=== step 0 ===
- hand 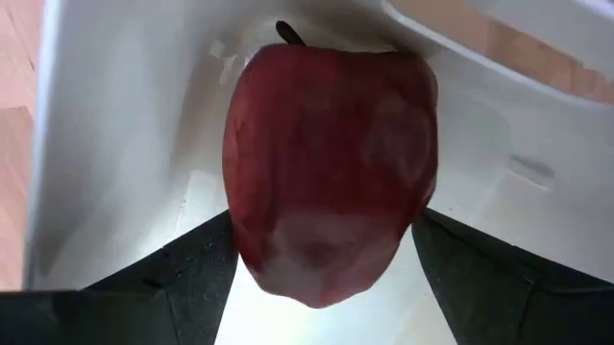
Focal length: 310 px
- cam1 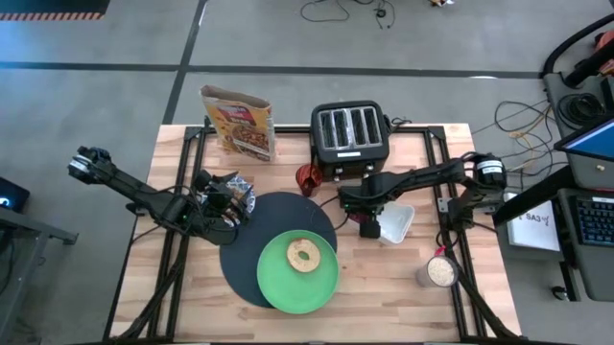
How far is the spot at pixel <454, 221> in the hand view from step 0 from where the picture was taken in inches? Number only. 3.6
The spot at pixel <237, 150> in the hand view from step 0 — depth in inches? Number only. 3.3
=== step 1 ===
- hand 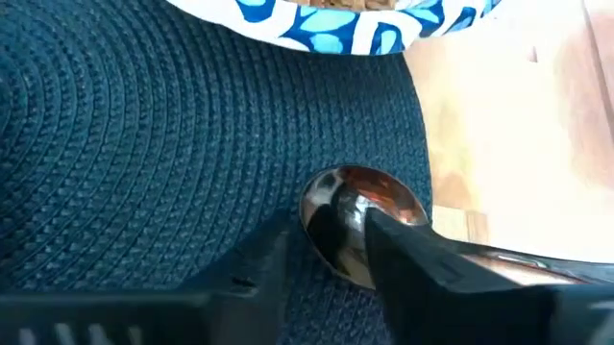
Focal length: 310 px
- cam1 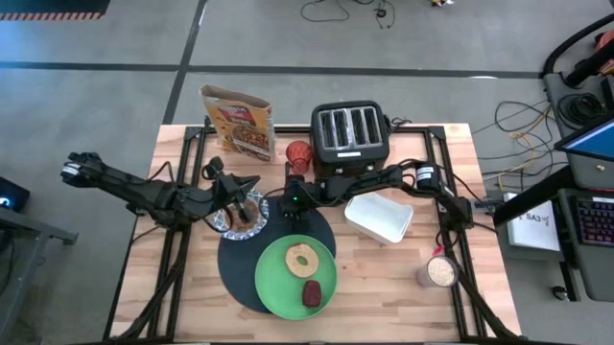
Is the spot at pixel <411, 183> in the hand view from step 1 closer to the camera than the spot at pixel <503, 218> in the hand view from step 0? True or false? True.
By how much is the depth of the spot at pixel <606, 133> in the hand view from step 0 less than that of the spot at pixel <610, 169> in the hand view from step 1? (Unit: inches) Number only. 1.1
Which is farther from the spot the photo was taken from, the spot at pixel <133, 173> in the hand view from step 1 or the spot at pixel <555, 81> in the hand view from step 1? spot at pixel <555, 81> in the hand view from step 1
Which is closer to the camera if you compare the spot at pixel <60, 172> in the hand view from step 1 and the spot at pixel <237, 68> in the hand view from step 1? spot at pixel <60, 172> in the hand view from step 1
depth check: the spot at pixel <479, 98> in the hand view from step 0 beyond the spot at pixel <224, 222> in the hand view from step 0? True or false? True.
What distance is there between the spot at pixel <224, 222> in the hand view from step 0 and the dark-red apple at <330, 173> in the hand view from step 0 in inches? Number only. 1.4
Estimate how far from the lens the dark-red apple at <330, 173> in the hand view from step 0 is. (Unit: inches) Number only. 3.3
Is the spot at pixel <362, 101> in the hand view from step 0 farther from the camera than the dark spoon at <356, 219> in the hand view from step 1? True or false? False.
